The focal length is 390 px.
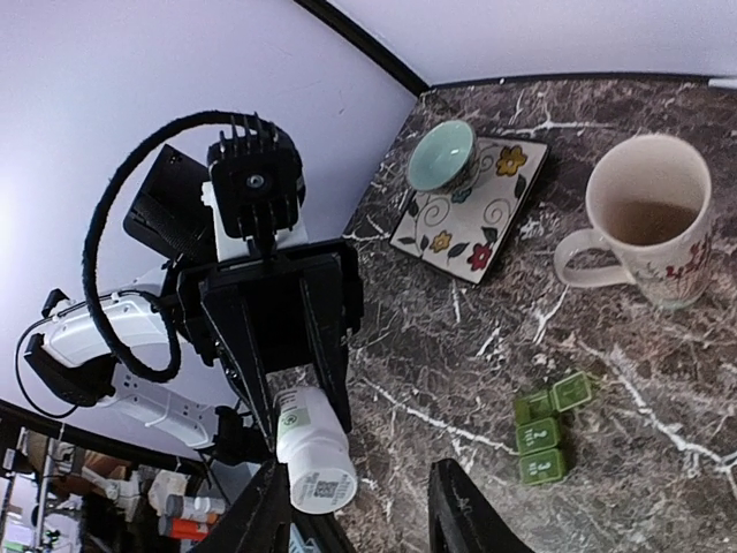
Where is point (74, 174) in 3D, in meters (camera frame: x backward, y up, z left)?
(-0.552, 0.180, 0.496)

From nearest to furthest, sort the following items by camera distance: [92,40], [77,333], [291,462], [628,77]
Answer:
[291,462]
[77,333]
[628,77]
[92,40]

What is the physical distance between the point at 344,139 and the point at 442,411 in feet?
1.871

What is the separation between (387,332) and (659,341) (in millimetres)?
365

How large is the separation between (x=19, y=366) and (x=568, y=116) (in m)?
1.028

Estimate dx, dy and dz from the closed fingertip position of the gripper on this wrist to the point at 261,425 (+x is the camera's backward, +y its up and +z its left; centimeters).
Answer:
(-5.7, -0.9, 4.0)

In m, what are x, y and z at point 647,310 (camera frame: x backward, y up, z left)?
(-0.294, -0.030, -0.266)

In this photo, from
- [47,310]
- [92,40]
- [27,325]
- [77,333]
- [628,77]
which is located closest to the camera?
[77,333]

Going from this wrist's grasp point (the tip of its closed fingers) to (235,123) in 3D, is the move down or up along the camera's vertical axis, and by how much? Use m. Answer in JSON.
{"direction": "up", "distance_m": 0.115}

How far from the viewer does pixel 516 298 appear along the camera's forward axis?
16.47 inches

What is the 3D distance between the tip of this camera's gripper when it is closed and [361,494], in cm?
44.0

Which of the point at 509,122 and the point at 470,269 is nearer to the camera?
the point at 470,269

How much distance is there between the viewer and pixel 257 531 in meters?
0.066

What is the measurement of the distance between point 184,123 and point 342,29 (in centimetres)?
67.9

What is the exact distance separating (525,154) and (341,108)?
1.391 feet

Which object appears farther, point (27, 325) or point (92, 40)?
point (27, 325)

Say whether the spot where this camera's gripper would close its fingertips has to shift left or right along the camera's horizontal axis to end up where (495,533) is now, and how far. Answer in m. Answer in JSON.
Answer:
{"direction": "right", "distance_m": 0.025}

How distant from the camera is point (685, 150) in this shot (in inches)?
7.52

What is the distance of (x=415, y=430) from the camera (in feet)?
1.476

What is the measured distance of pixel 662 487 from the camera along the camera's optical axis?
0.221 meters

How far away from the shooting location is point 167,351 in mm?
727

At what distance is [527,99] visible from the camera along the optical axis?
1.688 ft

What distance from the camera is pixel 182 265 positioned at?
271 millimetres

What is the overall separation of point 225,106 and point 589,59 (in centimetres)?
60.7

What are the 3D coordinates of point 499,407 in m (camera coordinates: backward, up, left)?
(-0.380, -0.135, -0.148)

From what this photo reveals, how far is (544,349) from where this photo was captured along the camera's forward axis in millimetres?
367

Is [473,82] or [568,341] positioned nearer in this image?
[568,341]
